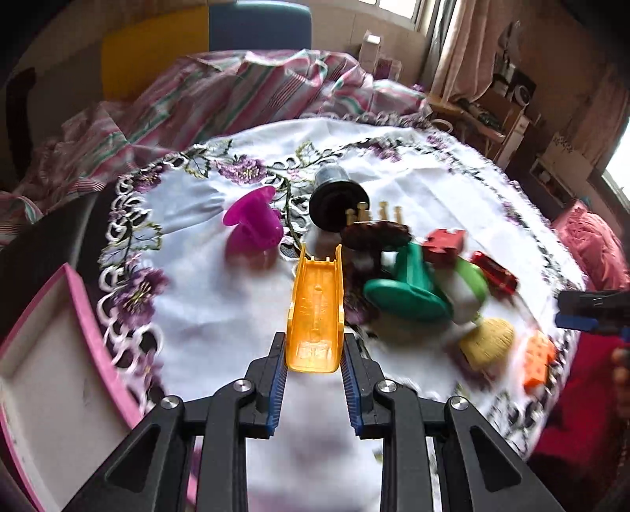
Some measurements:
Question: Nearer to camera: the spot at pixel (125,384), or the spot at pixel (140,260)?
Answer: the spot at pixel (125,384)

Question: How far off is the tablecloth @ (221,299) from whoever took this picture?
Answer: about 18.0 centimetres

Question: How much distance separates the camera from the spot at pixel (445,198)?
Answer: about 30.8 centimetres

Question: the camera and the spot at pixel (475,157) more than 20 centimetres apart? True or false?
Answer: true

Question: Estimate depth: the spot at pixel (183,227).
Answer: about 21.5 centimetres

Question: Please estimate how far the spot at pixel (314,363) lies from the tablecloth @ (221,299).
Answer: about 10.3 centimetres

